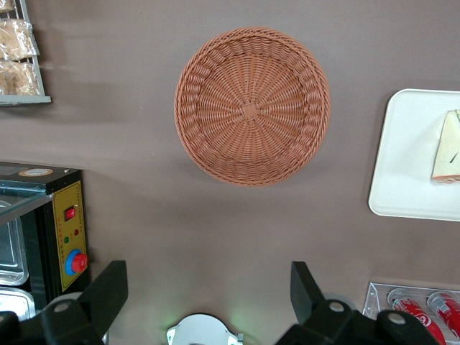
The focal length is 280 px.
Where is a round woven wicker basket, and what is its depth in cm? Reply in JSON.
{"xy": [251, 102], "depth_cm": 56.1}
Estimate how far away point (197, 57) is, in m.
0.509
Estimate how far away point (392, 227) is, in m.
0.621
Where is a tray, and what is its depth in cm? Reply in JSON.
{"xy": [403, 190], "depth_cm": 59.3}
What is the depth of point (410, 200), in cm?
59.8
